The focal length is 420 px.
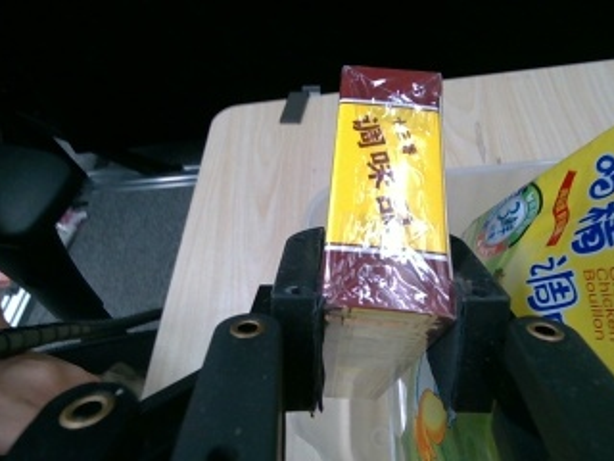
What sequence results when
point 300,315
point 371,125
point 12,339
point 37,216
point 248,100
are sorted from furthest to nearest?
point 248,100 > point 37,216 > point 12,339 > point 371,125 > point 300,315

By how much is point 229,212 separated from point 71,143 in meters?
1.078

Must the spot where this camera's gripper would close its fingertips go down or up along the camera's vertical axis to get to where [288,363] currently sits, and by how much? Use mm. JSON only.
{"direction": "down", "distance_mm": 18}

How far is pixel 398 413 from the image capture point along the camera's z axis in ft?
0.782

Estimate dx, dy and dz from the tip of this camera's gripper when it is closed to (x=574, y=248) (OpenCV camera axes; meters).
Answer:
(0.075, 0.000, 0.023)

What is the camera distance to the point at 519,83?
37.5 cm

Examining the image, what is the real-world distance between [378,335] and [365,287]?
0.044ft

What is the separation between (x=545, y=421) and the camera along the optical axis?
5.2 centimetres

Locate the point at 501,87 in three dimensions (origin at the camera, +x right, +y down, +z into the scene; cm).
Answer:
(18.1, -13.3, 37.8)

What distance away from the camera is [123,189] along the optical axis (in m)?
1.347

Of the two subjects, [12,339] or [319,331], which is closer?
[319,331]

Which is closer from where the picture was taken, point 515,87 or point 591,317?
point 591,317

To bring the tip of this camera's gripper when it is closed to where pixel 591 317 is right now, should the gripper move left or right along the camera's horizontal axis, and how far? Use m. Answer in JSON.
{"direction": "right", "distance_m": 0.072}

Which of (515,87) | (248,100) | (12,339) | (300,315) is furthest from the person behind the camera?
(248,100)

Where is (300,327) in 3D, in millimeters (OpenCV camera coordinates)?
(-1, 17, 75)

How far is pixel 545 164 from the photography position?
206mm

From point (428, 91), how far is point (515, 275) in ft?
0.301

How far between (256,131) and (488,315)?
0.365m

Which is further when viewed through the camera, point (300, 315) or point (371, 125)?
point (371, 125)

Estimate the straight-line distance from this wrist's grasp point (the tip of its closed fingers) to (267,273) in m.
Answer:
0.210

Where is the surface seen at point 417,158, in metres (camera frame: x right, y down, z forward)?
(0.025, -0.016, 0.091)

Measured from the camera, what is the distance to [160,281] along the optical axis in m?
1.122

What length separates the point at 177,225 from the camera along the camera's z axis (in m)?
1.222

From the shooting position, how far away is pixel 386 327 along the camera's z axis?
0.266ft

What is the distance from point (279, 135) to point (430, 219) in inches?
13.05

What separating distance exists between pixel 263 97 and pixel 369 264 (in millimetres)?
985

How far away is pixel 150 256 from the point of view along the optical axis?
1.176m
